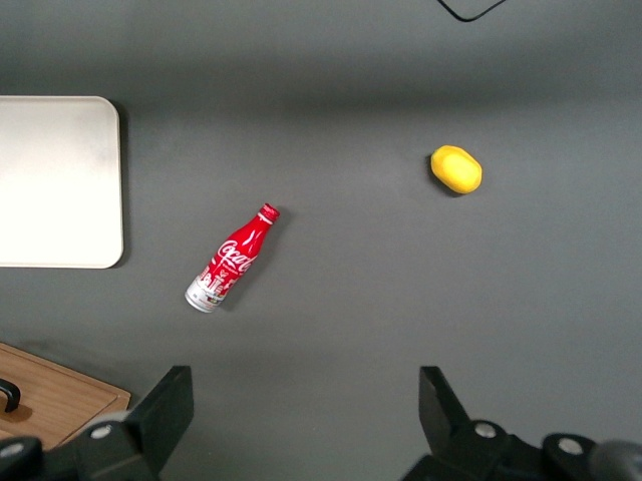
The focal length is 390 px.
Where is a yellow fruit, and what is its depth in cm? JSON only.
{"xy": [456, 167], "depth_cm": 54.5}
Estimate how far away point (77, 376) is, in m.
0.63
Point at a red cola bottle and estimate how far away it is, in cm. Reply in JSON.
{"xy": [233, 260], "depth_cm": 55.7}
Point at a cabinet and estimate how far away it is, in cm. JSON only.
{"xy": [55, 396], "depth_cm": 56.6}
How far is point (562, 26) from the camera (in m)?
0.57
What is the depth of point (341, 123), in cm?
59.0
